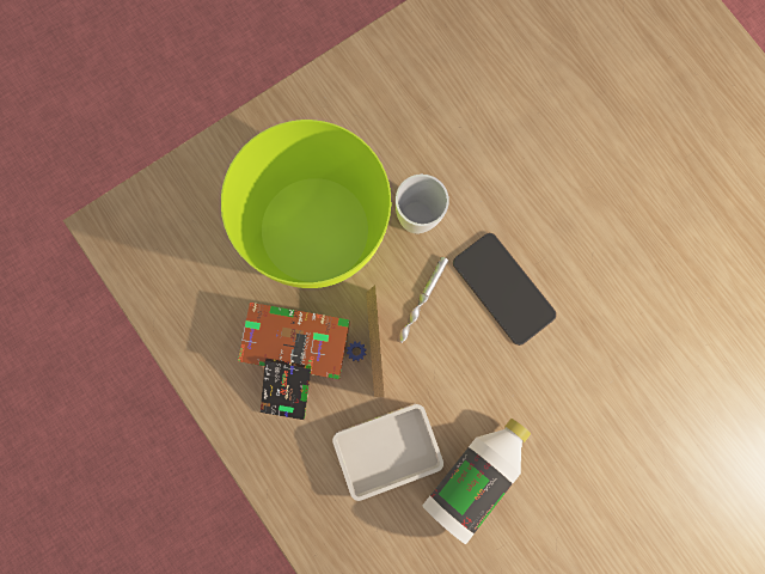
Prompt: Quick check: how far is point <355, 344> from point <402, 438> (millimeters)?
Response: 130 millimeters

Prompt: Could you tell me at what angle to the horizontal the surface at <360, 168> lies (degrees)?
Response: 81 degrees

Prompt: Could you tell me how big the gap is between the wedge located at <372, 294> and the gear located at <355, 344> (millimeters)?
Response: 5 millimeters

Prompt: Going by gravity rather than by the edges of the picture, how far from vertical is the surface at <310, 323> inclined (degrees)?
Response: 90 degrees

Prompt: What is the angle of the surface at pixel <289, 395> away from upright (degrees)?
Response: 54 degrees

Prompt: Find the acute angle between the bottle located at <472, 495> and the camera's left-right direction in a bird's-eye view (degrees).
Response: 50 degrees

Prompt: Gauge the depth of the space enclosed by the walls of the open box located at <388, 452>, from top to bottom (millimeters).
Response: 25 millimeters

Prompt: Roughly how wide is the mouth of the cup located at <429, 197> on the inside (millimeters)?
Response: 59 millimeters

